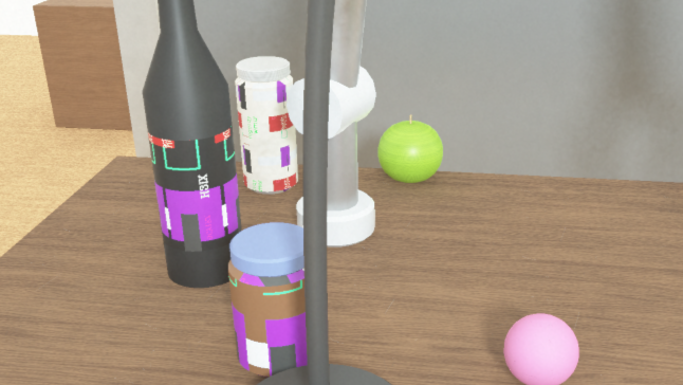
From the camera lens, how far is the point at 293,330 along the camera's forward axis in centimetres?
60.6

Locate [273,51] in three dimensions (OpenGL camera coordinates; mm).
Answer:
(-108, 224, -1262)

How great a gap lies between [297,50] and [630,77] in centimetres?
51.2

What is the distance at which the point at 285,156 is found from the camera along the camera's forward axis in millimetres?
932

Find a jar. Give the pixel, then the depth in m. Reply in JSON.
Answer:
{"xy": [269, 297], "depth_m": 0.589}

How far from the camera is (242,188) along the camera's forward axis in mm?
966

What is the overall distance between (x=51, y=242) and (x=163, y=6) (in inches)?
12.53

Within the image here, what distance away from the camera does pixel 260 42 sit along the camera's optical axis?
126.0cm

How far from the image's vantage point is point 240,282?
594 millimetres

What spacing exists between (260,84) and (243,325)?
359 millimetres

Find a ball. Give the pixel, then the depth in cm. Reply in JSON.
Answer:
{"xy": [541, 350], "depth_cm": 57.6}

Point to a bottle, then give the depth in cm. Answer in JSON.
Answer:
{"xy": [189, 136], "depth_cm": 69.4}

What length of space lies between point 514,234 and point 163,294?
0.368 metres

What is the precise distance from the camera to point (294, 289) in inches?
23.30

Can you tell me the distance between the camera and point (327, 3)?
0.421 meters

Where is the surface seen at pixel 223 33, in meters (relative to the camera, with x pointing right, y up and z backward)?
(-0.187, 0.252, -1.264)

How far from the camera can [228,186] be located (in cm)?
73.4
